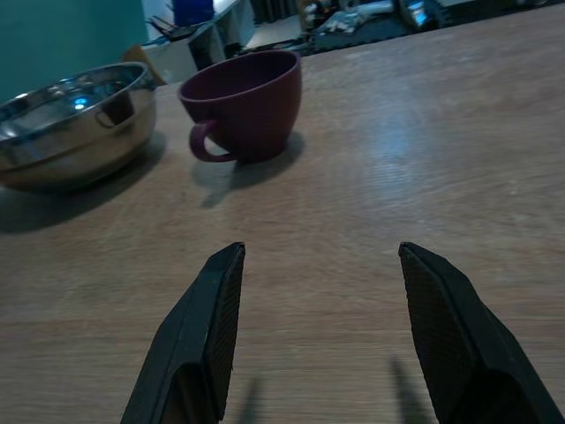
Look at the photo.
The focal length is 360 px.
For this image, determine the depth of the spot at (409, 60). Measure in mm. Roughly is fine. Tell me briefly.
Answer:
399 millimeters.
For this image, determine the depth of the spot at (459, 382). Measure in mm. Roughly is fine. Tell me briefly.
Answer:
71 millimeters.
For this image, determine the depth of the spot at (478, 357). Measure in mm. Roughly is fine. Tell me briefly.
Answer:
66 millimeters.
